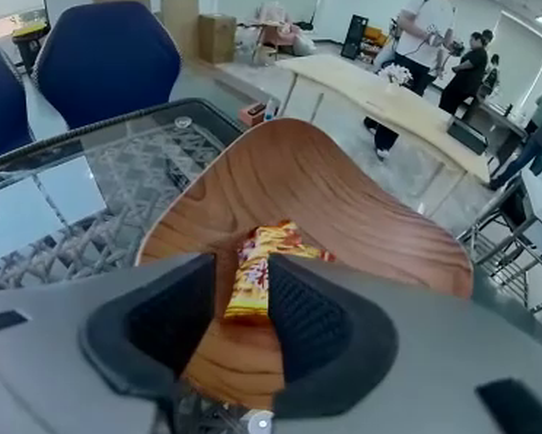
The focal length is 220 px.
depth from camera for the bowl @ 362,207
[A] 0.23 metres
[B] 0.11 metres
A
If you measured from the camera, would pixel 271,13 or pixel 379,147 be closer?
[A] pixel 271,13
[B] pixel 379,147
B
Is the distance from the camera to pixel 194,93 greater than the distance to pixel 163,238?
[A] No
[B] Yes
B
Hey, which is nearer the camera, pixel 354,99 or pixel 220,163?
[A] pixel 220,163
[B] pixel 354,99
A
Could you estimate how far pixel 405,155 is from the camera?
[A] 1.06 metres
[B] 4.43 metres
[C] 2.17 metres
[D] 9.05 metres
C
